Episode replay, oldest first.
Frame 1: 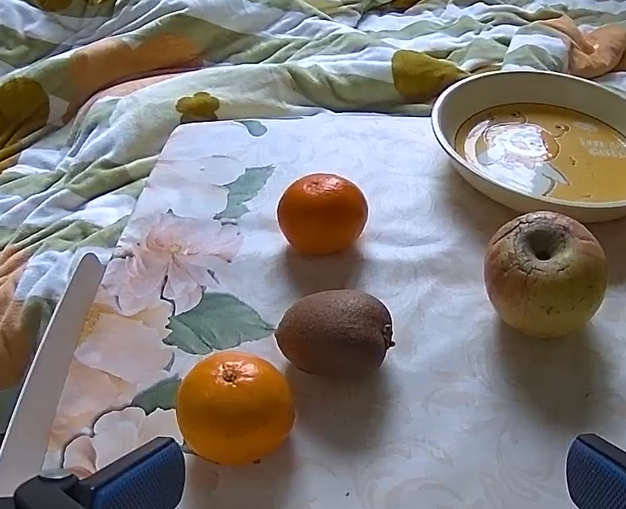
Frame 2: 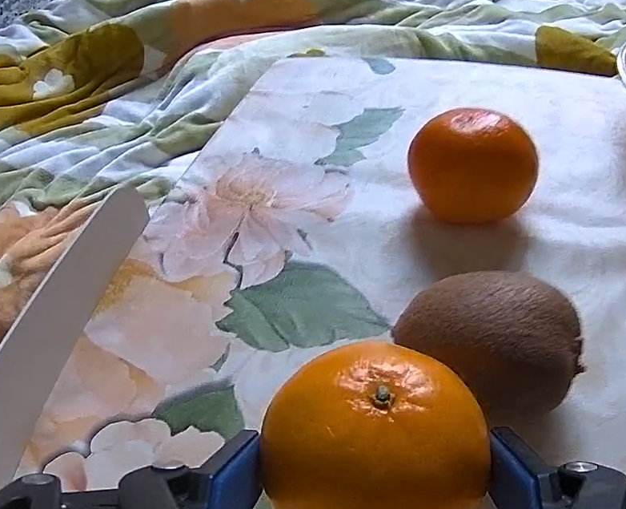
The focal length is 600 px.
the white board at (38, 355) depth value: 21.1cm
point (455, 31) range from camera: 76.9cm
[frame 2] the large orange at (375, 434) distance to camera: 11.9cm
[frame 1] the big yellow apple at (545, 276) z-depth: 29.4cm
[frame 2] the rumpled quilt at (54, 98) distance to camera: 84.3cm
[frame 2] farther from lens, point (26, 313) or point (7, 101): point (7, 101)
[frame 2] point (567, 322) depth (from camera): 17.2cm
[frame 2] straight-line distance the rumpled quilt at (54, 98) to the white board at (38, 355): 75.1cm
